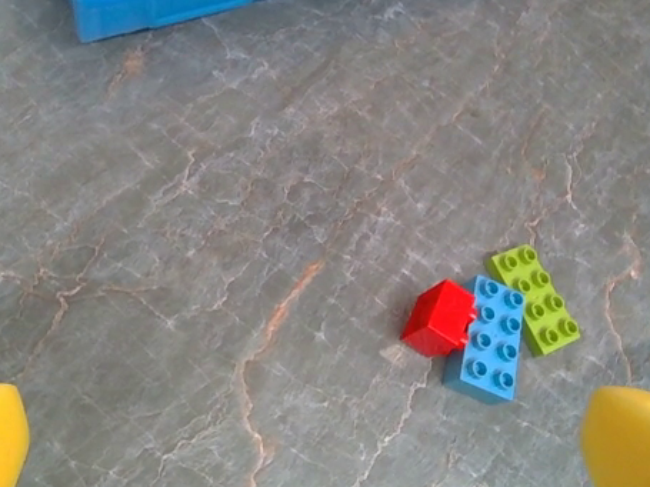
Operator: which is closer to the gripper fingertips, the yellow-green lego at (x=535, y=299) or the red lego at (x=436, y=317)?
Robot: The red lego
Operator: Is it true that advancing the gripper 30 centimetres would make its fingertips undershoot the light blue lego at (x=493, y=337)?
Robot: No
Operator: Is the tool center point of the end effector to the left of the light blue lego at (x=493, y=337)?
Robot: Yes
